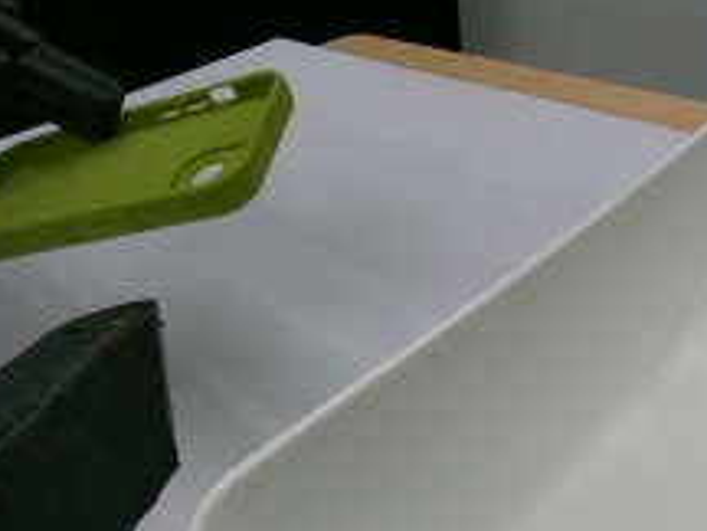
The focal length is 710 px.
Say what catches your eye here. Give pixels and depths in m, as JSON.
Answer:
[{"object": "white bin", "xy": [669, 427], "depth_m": 0.249}, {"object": "case", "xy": [103, 172], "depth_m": 0.298}]

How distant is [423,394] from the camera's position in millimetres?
182

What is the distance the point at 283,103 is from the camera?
0.281 m

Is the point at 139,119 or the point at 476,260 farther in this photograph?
the point at 476,260

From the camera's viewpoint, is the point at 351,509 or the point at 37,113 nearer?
the point at 351,509

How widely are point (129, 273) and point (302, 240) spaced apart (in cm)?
9.9

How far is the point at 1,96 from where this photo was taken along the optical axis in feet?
1.021

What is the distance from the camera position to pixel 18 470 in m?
0.065

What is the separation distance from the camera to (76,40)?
110.9 centimetres

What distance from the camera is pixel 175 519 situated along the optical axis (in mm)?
266

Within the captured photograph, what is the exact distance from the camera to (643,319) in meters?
0.251

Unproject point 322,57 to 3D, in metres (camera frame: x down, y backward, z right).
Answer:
(-0.202, -0.706, -0.028)

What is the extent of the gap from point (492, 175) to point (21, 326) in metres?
0.278

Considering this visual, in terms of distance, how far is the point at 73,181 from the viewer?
302 mm

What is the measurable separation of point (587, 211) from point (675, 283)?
0.128m

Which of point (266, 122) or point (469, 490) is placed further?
point (266, 122)

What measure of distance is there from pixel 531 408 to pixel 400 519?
5.6 centimetres

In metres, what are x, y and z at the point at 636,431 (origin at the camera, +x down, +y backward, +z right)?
(0.061, -0.251, 0.105)
